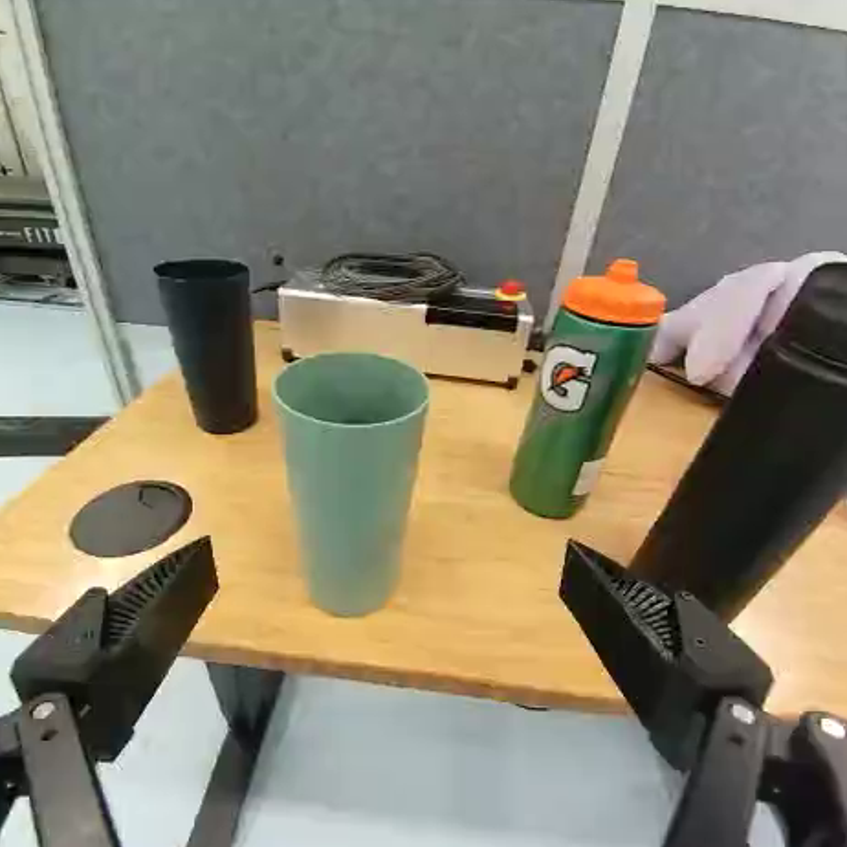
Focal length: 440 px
1. Which side of the round dark inset is the green cup seen at (351, 409) not on, left or right?
Left
2. Which side of the round dark inset, right or left from the camera's view, can a gripper come in from sideways with no risk of bumping the green cup seen at (351, 409)?
Left
